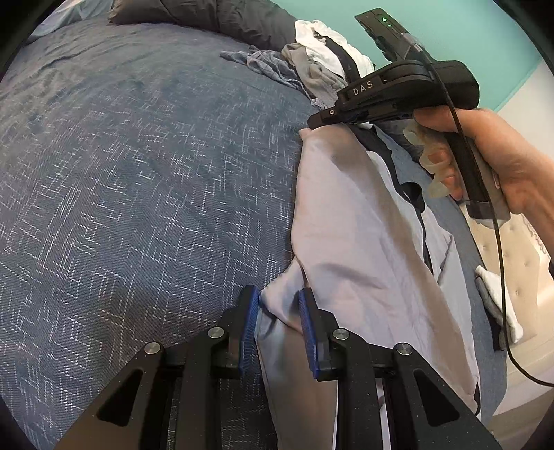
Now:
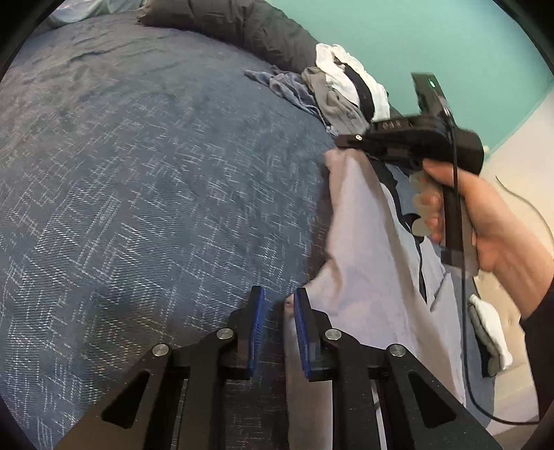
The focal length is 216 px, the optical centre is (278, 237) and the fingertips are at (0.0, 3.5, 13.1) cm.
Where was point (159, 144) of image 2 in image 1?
[122, 129]
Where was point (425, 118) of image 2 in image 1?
[399, 67]
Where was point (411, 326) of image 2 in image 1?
[419, 306]
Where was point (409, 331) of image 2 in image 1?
[417, 312]
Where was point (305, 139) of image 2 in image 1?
[287, 111]
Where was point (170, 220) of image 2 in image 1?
[129, 202]
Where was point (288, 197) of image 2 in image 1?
[267, 168]
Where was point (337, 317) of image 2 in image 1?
[332, 303]
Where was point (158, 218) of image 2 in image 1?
[116, 202]
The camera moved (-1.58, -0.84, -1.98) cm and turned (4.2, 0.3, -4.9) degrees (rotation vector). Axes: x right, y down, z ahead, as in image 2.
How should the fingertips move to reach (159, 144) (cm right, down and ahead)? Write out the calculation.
Match in image 1: (122, 129)
Lens distortion: too large to triangulate
Estimated depth ≈ 13.7 cm
Right of the camera ≈ -9.2 cm
Down from the camera ≈ -7.1 cm
From the fingertips = (right, down, depth) − fingertips = (-9.2, -7.1, 13.7) − (0.0, 3.5, 13.1) = (-9.2, -10.6, 0.6) cm
Would the fingertips close on that exact spot? no
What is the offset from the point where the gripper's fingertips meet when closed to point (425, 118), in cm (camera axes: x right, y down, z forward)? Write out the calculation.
Match in image 1: (399, 67)
Lens distortion: too large to triangulate
Estimated depth ≈ 14.4 cm
Right of the camera ≈ 13.9 cm
Down from the camera ≈ -11.2 cm
From the fingertips = (right, down, depth) − fingertips = (13.9, -11.2, 14.4) − (0.0, 3.5, 13.1) = (13.9, -14.7, 1.3) cm
Would the fingertips close on that exact spot? no
